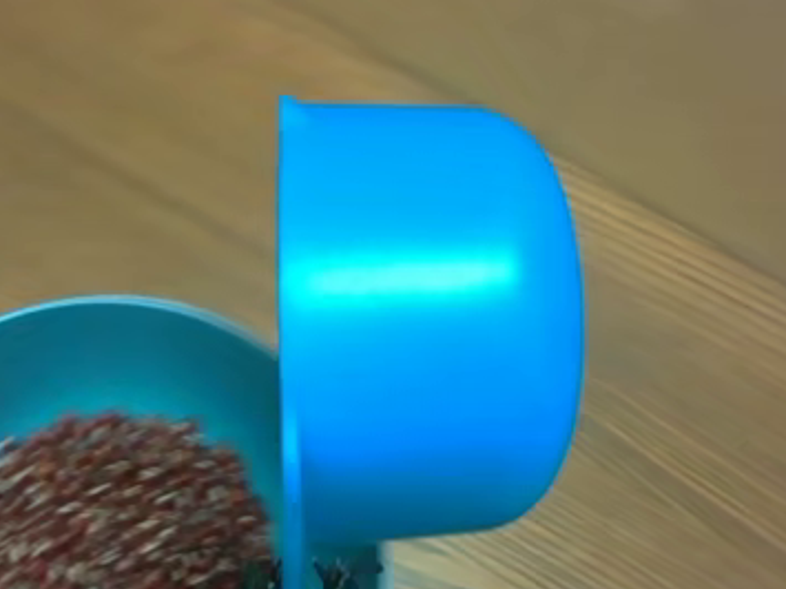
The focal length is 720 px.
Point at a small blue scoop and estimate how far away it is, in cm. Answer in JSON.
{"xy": [428, 255], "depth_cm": 10.2}
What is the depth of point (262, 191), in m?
0.388
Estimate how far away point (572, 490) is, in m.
0.352
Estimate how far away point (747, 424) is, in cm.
38.7
